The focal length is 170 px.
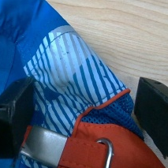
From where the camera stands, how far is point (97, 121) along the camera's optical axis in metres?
0.084

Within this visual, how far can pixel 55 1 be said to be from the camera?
143 millimetres

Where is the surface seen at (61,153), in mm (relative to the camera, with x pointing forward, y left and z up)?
(71, 10, -29)

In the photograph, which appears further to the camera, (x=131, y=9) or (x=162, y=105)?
(x=131, y=9)

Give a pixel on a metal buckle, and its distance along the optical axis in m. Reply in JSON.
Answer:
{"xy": [110, 153], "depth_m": 0.072}

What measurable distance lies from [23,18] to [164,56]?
0.098 metres

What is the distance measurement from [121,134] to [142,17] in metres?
0.101

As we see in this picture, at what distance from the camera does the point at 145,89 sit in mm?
86

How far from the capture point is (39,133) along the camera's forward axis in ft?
0.244

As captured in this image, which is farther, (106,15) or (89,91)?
(106,15)

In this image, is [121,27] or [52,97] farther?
[121,27]

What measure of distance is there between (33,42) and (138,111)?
0.218 ft

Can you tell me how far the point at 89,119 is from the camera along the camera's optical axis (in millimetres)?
85

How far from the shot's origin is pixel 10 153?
0.062m

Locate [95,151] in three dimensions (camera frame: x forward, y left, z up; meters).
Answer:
(0.072, -0.005, -0.028)

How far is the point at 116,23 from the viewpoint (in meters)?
0.137

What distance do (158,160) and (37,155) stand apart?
0.054 metres

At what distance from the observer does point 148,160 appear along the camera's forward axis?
0.251ft
